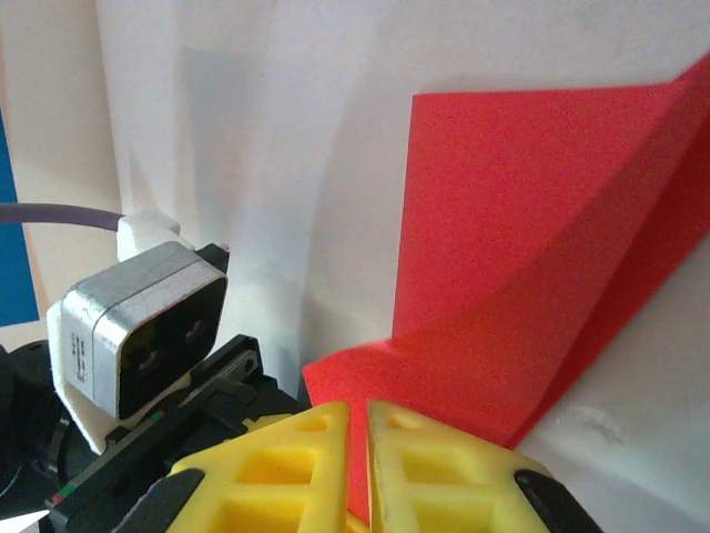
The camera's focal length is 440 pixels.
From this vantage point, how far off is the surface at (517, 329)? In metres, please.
0.102 metres
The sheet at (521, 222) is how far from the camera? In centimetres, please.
9.8 centimetres
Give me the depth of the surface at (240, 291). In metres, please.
0.265 metres
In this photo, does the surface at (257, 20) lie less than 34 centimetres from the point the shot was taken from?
yes
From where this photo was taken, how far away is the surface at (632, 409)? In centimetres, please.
8.5 centimetres
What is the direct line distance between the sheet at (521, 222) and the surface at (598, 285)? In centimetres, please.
2.1 centimetres
